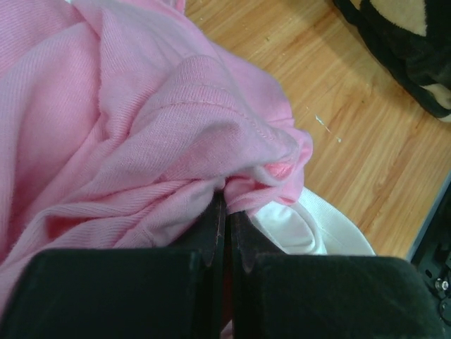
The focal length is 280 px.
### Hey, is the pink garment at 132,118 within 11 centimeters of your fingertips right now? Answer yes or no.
yes

